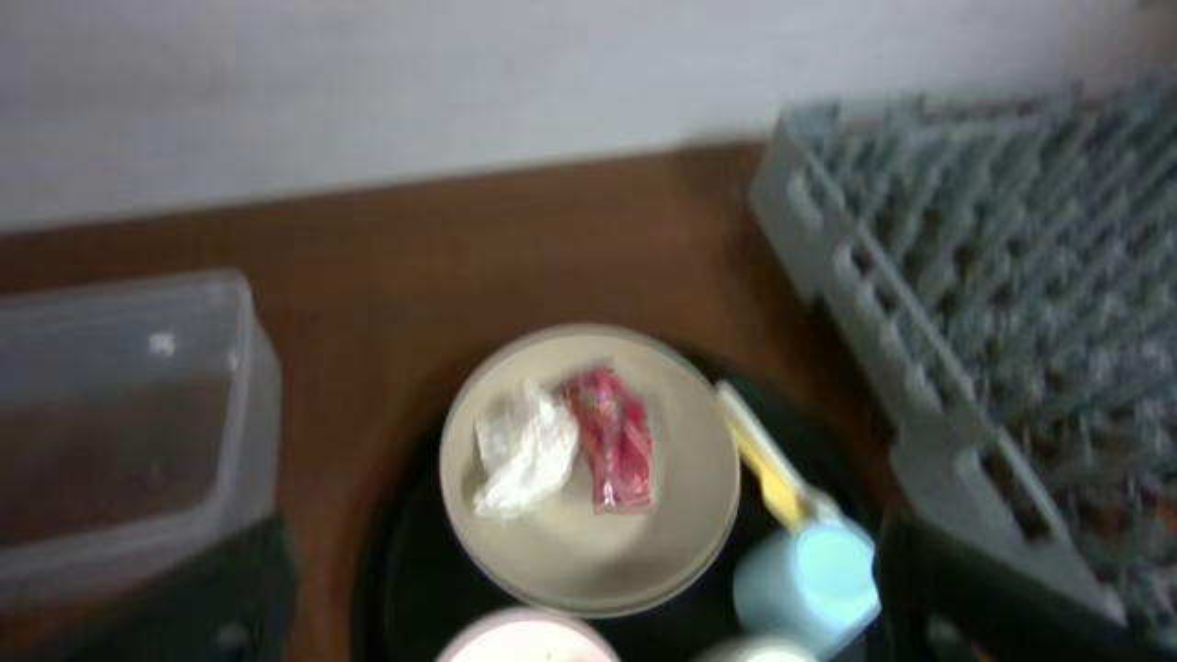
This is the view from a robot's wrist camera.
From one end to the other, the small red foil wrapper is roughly 11cm.
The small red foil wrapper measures 5cm across.
